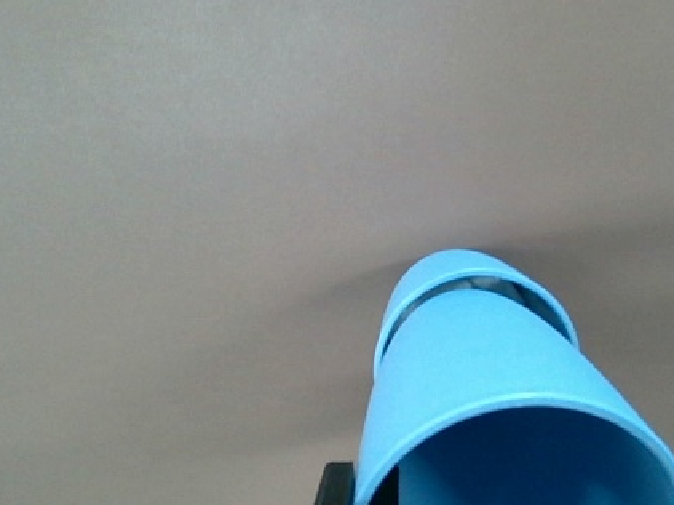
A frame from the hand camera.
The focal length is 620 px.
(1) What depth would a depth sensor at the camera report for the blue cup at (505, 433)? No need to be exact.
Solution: Around 224 mm
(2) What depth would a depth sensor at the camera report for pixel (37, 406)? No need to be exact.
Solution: Around 364 mm
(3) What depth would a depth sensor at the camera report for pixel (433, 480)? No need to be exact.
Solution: Around 209 mm
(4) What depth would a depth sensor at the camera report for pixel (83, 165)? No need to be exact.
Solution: Around 336 mm
